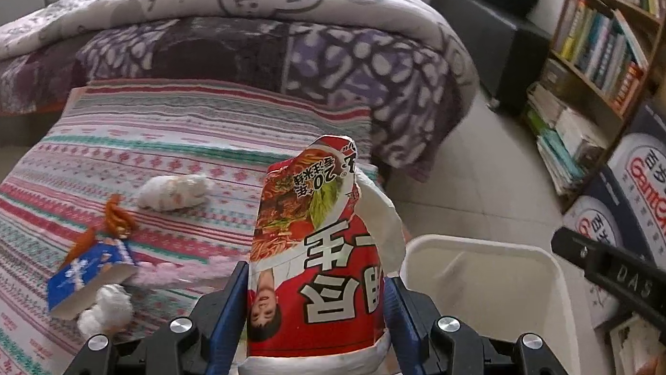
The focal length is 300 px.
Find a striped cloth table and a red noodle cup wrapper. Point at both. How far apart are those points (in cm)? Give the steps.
Striped cloth table: at (82, 176), depth ≈ 30.7 cm
Red noodle cup wrapper: at (316, 262), depth ≈ 9.5 cm
Gap in the image plane ≈ 31.9 cm
Depth gap = 30.7 - 9.5 = 21.2 cm
Straight-line distance = sqrt(gap in the image plane^2 + depth gap^2) = sqrt(31.9^2 + 21.2^2) = 38.3 cm
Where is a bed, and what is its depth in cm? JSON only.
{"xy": [249, 22], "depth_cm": 45.5}
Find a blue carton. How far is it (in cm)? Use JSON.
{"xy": [86, 276], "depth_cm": 19.4}
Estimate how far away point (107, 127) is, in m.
0.37
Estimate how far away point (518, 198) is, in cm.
71.0
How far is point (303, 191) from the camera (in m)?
0.11
